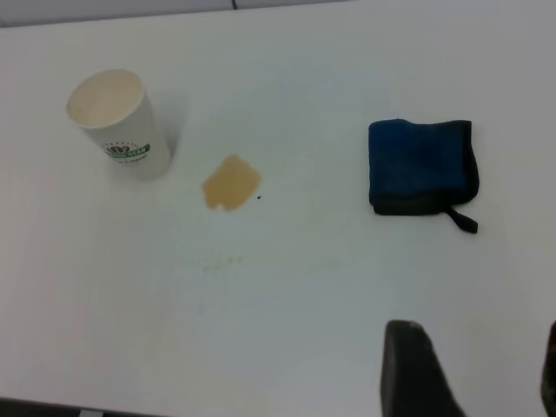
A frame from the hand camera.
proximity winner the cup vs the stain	the cup
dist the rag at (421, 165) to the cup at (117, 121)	315 mm
